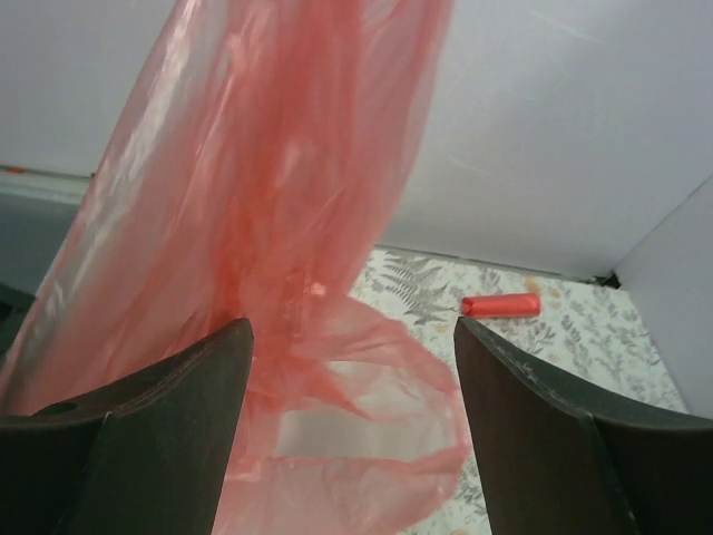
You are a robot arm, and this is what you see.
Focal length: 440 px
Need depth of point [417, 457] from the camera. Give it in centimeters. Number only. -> 45.4
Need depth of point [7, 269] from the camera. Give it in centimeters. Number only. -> 48.0
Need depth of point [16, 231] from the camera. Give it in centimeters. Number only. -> 51.3
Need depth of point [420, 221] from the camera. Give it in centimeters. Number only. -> 66.6
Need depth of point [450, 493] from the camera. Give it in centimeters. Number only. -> 43.6
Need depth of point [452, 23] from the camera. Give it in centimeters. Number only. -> 45.0
